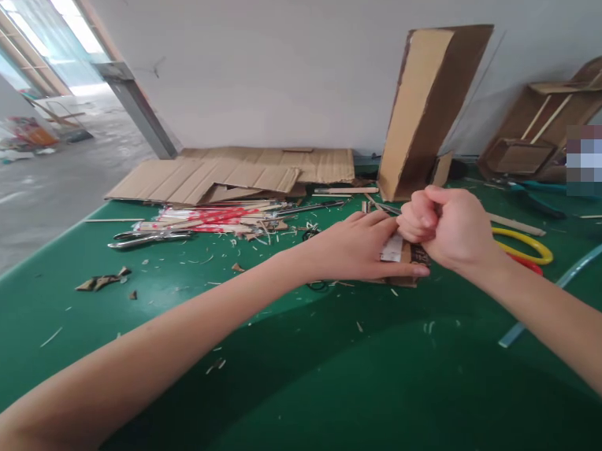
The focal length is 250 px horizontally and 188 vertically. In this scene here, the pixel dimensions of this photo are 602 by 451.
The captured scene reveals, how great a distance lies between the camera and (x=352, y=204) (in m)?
0.45

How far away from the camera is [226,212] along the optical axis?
447mm

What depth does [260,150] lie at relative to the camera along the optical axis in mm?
583

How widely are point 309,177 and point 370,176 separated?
14.1 centimetres

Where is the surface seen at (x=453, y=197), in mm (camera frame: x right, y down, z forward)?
(126, -31, 199)

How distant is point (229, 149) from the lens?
607mm

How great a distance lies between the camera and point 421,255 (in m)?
0.26

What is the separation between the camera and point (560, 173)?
0.44 m

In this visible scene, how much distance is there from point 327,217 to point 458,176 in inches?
11.82

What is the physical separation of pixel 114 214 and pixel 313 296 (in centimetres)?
44.0

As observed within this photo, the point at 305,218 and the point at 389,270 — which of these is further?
the point at 305,218

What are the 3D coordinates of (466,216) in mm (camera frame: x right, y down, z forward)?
(133, -9, 196)

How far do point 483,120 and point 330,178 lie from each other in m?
0.34

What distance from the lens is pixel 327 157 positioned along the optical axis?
1.744 feet

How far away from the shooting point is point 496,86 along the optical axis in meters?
0.40

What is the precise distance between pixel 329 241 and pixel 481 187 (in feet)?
1.27

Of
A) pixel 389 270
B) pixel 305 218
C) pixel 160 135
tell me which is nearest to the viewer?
pixel 389 270

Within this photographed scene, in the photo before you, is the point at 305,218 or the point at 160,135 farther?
the point at 160,135

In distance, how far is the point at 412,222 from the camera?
23.9 centimetres

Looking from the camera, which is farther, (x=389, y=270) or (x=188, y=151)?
(x=188, y=151)

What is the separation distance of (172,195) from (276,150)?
0.27m

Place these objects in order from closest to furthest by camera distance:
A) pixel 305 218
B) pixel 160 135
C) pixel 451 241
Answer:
pixel 451 241
pixel 305 218
pixel 160 135

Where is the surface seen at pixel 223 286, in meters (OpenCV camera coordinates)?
(-0.069, 0.071, 0.229)
